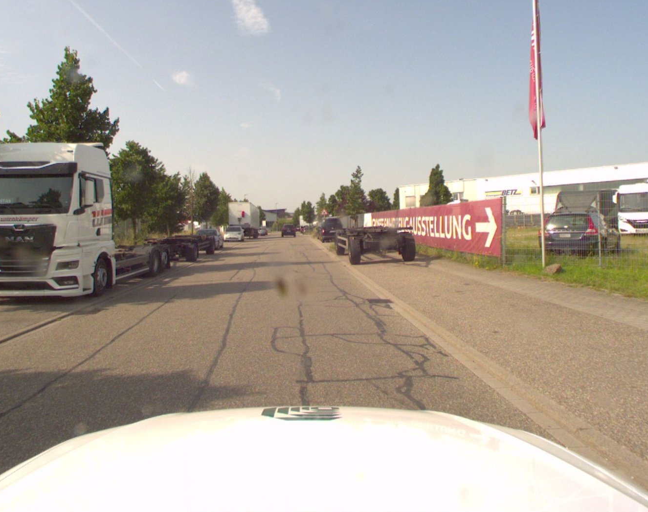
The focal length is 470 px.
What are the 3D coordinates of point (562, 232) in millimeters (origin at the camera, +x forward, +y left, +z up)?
(15249, -7311, 750)

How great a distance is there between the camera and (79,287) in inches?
402

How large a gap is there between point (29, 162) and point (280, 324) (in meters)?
7.03

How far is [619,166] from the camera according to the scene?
6560 cm

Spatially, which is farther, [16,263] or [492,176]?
[492,176]

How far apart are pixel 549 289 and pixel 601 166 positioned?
221 feet

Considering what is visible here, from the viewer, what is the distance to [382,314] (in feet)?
27.6

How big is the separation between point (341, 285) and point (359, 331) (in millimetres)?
5318

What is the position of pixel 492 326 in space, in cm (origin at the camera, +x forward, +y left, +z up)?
(696, -234, -97)

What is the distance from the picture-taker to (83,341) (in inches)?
271

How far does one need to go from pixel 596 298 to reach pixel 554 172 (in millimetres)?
69431

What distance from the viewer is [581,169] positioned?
6852 centimetres

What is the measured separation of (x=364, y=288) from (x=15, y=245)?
792cm

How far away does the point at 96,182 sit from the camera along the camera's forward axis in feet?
36.4

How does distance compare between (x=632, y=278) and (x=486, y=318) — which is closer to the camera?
(x=486, y=318)

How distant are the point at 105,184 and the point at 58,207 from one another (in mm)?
1784

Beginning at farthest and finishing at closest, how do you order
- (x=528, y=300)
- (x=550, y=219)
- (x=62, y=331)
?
(x=550, y=219)
(x=528, y=300)
(x=62, y=331)

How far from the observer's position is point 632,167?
212 feet

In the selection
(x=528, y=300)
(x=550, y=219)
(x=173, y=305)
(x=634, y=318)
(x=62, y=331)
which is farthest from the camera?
(x=550, y=219)

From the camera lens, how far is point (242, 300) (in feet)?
33.1

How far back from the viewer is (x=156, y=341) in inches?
263

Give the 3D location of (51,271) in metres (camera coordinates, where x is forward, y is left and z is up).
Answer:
(9.95, 5.95, -0.33)

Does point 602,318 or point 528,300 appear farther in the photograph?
point 528,300
